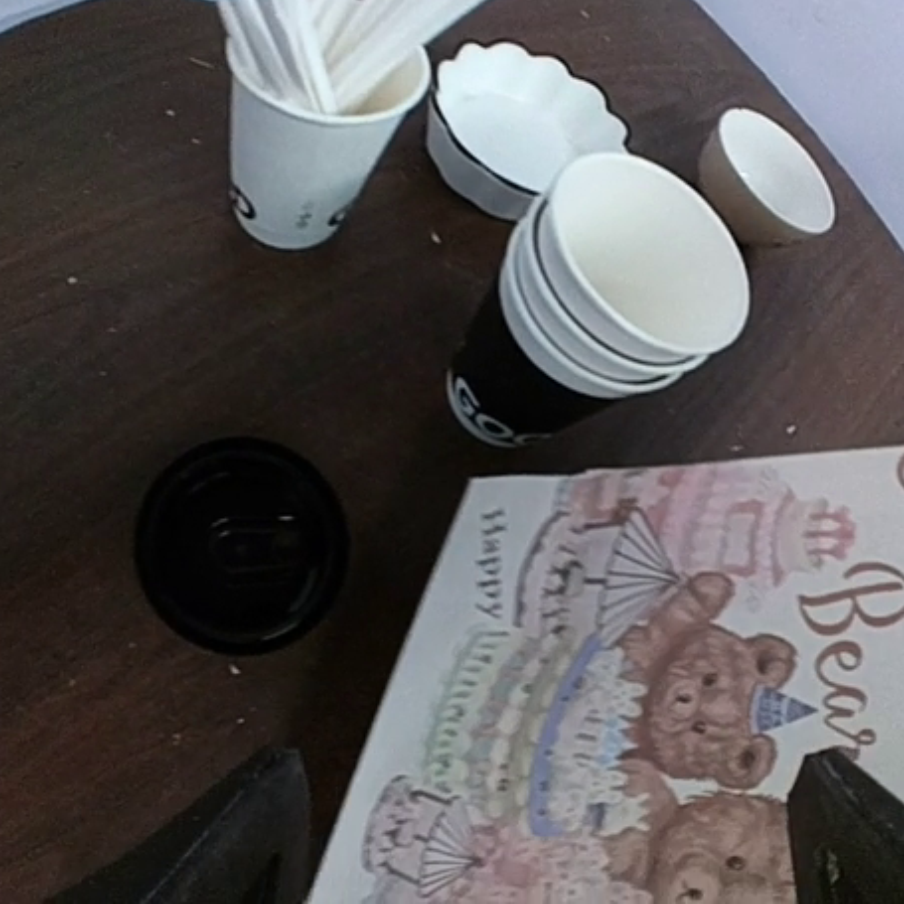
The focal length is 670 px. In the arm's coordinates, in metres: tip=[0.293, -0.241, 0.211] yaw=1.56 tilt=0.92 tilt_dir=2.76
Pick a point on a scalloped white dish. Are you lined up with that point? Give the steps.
Scalloped white dish: at (515, 118)
Where the gripper would land if lowered vertically: (347, 739)
Error right in the picture ≈ 0.059 m
Error up in the picture ≈ 0.383 m
Picture right, in the arm's axes = (cos(yaw), sin(yaw)) = (cos(1.56), sin(1.56)) = (0.011, 1.000)
Picture up, in the arm's axes = (-sin(yaw), cos(yaw)) = (-1.000, 0.011)
Move = error right · picture right + error up · picture up = 0.059 · (0.011, 1.000) + 0.383 · (-1.000, 0.011) = (-0.382, 0.063) m
Target = tip + move = (0.293, -0.241) + (-0.382, 0.063) = (-0.089, -0.178) m
Length of the move = √((-0.382)² + 0.063²) = 0.387 m
Lined up (within 0.02 m)? 0.387 ≥ 0.02, so no
